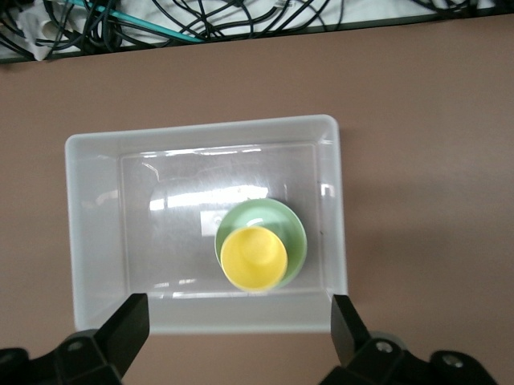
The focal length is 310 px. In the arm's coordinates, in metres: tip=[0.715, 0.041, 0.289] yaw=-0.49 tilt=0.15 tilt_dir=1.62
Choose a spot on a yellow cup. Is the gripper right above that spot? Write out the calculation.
Yellow cup: at (254, 254)
Where the gripper would land: (264, 255)
Offset right in the image ≈ -0.012 m
Offset up in the image ≈ 0.001 m
Image right, in the arm's axes = (cos(yaw), sin(yaw)) = (cos(-0.49), sin(-0.49)) = (0.882, -0.471)
Image up, in the arm's axes = (-sin(yaw), cos(yaw)) = (0.471, 0.882)
Move = offset right × image right + offset up × image up = -0.012 × (0.882, -0.471) + 0.001 × (0.471, 0.882) = (-0.010, 0.007) m
Target = tip + move = (0.715, 0.041) + (-0.010, 0.007) = (0.705, 0.048) m
Distance to move = √((-0.010)² + 0.007²) = 0.012 m
Lined up (within 0.02 m)? 0.012 < 0.02, so yes
